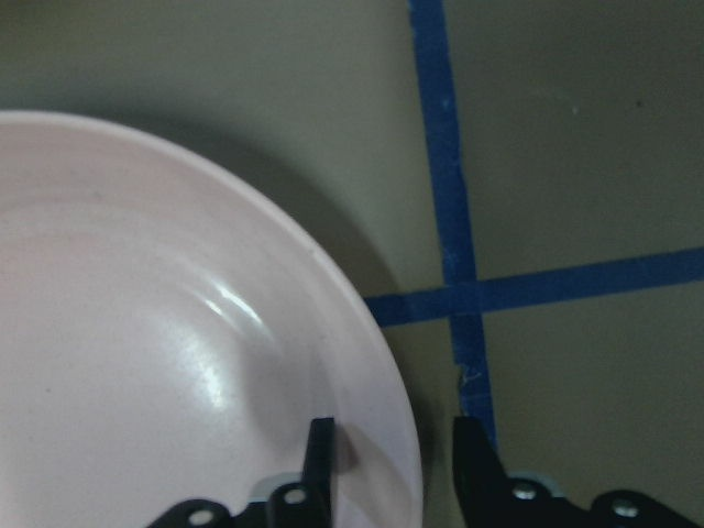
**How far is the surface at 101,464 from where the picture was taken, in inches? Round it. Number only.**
6

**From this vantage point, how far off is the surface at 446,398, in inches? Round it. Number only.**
6

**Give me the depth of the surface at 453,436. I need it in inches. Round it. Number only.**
6

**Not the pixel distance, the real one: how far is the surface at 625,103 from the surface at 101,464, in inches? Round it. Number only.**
8

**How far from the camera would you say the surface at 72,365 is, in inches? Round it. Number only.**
6

